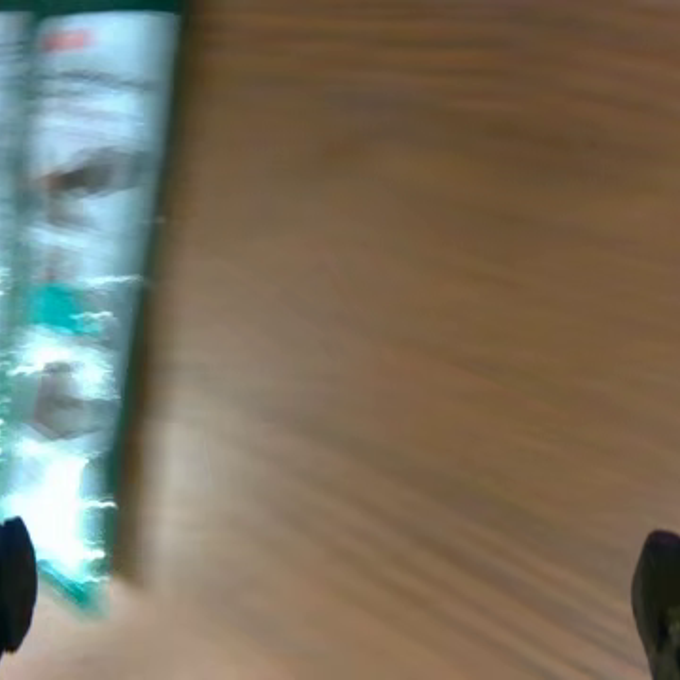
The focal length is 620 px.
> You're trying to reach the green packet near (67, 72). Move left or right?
left
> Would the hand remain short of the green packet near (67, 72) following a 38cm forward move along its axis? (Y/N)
N
